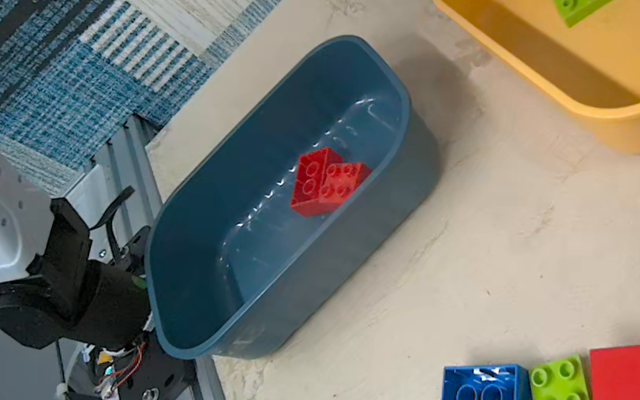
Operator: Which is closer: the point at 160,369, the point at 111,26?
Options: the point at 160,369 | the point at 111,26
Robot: the point at 160,369
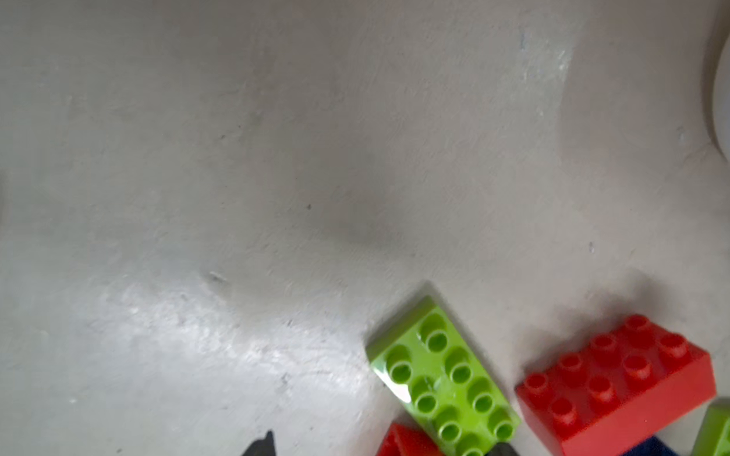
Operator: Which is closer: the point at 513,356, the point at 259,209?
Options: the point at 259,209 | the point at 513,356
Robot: the point at 259,209
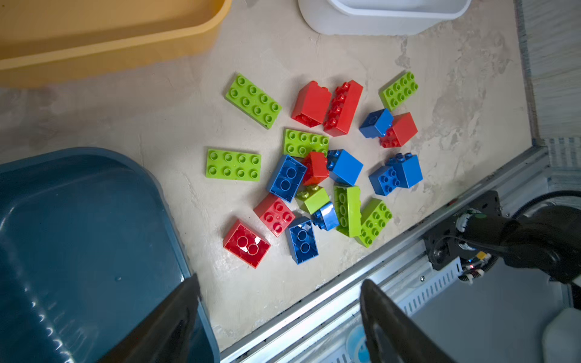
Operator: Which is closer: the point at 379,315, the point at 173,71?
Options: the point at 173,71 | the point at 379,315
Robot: the point at 379,315
